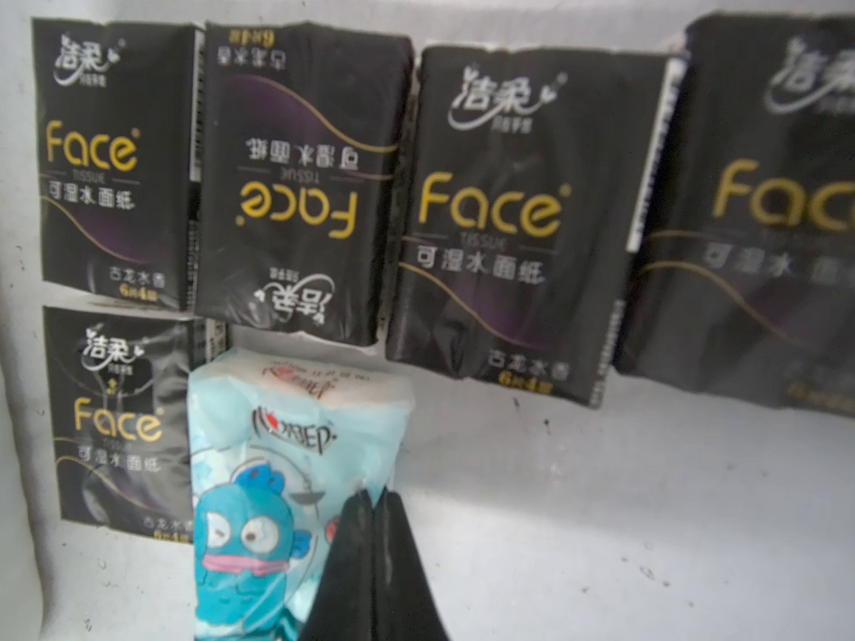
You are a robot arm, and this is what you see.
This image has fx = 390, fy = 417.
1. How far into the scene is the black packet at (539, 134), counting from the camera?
72mm
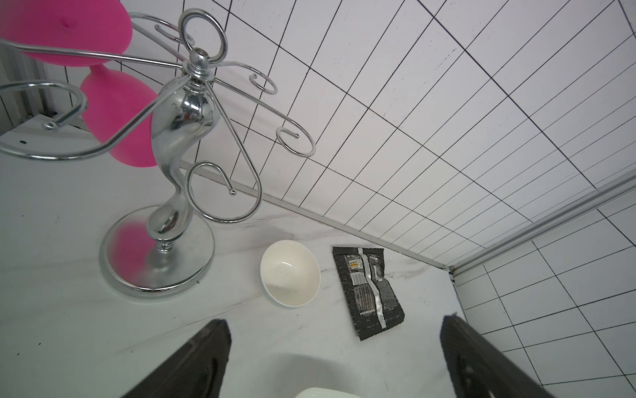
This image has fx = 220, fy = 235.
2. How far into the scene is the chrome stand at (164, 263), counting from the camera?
353mm
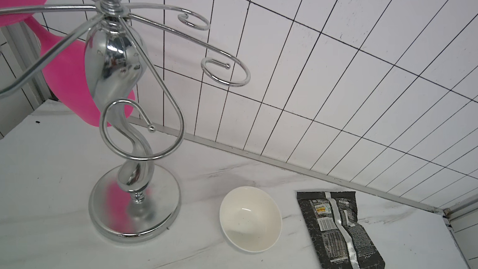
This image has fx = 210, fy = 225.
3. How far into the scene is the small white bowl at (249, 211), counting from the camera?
425mm
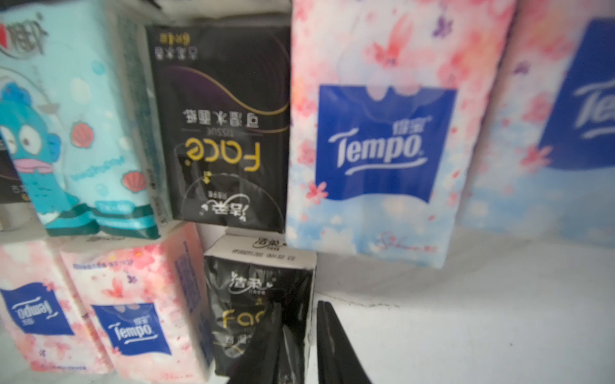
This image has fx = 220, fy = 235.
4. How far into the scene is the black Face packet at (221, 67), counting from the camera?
65mm
